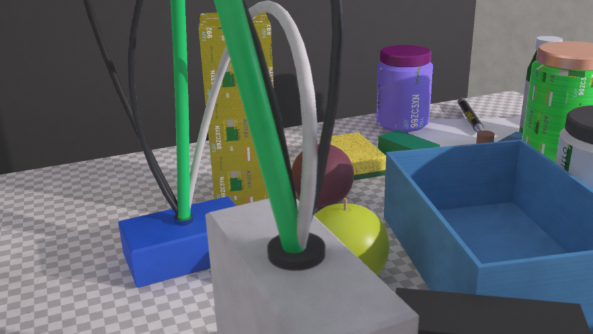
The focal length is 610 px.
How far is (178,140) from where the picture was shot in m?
0.530

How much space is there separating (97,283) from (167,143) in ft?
1.467

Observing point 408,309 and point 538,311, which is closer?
point 408,309

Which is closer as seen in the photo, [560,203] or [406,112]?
[560,203]

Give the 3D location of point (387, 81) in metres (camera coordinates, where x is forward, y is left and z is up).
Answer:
(0.810, -0.122, 0.114)

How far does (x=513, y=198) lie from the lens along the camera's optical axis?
62.8cm

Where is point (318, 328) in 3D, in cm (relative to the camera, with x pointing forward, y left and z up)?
(25.0, -0.9, -6.6)

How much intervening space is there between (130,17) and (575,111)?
602 millimetres

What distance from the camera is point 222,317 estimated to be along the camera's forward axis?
1.173ft

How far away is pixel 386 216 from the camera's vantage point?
608 mm

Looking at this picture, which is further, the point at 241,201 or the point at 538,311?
the point at 241,201

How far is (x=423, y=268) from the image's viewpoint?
512 millimetres

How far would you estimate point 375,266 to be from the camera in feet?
1.589

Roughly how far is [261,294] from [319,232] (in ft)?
0.191

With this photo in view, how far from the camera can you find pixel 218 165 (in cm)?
59.4

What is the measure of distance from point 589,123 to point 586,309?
0.560ft

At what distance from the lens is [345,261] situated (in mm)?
294
